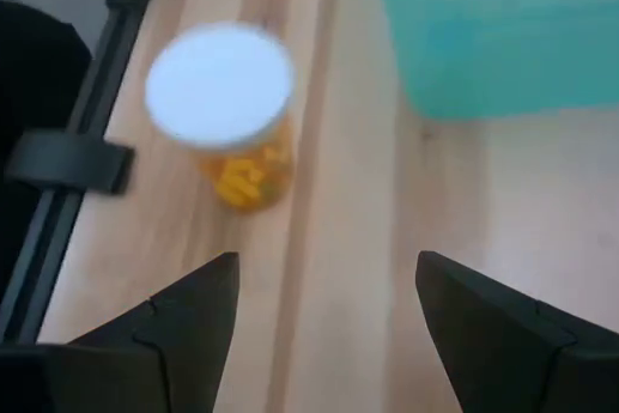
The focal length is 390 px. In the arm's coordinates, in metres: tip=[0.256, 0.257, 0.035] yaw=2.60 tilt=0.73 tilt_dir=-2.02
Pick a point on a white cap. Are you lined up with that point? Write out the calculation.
White cap: at (220, 78)
Going straight down, the gripper lands at: (329, 290)
Offset right in the picture ≈ -0.032 m
Offset up in the picture ≈ 0.054 m
Picture right, in the arm's axes = (cos(yaw), sin(yaw)) = (cos(2.60), sin(2.60)) = (-0.857, 0.516)
Picture up, in the arm's axes = (-sin(yaw), cos(yaw)) = (-0.516, -0.857)
Move = offset right × picture right + offset up × picture up = -0.032 × (-0.857, 0.516) + 0.054 × (-0.516, -0.857) = (0.000, -0.063) m
Goal = tip + move = (0.256, 0.257) + (0.000, -0.063) = (0.256, 0.194) m
Distance to move = √(0.000² + (-0.063)²) = 0.063 m
Lined up (within 0.02 m)? 0.063 ≥ 0.02, so no
